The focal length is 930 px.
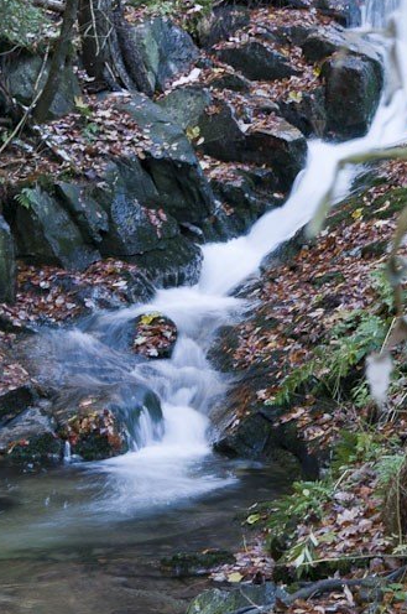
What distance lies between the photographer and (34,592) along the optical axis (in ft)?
20.4

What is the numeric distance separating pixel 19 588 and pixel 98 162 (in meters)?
7.09

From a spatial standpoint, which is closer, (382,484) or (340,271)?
(382,484)

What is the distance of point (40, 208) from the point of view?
38.3ft

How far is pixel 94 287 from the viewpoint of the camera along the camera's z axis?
1164 centimetres

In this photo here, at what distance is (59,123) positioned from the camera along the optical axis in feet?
41.8

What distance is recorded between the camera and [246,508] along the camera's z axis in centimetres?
753

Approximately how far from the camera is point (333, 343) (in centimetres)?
816

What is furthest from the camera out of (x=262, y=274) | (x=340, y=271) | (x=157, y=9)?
(x=157, y=9)

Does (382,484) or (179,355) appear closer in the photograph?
(382,484)

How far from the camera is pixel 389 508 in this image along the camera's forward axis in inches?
196

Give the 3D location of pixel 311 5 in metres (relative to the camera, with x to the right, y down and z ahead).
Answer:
(1.87, -5.25, 16.03)

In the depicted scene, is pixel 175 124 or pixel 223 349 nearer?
pixel 223 349

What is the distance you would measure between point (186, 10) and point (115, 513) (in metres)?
9.85

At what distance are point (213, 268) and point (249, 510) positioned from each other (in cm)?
552

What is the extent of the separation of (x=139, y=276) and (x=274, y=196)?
2.54 meters

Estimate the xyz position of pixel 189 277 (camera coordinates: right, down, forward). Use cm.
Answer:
(-18, -39, 1238)

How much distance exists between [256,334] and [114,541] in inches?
142

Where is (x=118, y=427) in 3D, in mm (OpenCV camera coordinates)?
(-858, 1217, 9489)

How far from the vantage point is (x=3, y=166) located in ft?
39.7

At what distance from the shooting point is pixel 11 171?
39.4 feet

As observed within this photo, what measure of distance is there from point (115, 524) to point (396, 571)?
3.48 metres

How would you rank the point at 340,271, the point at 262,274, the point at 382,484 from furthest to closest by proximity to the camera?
the point at 262,274, the point at 340,271, the point at 382,484
